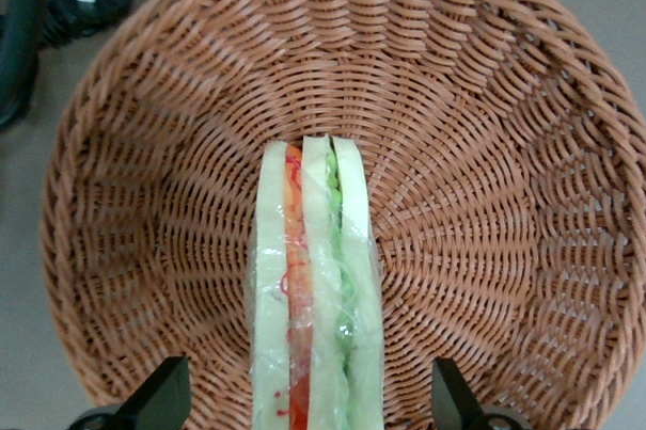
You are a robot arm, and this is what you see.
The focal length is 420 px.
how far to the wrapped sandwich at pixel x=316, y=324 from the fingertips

roughly 0.9 inches

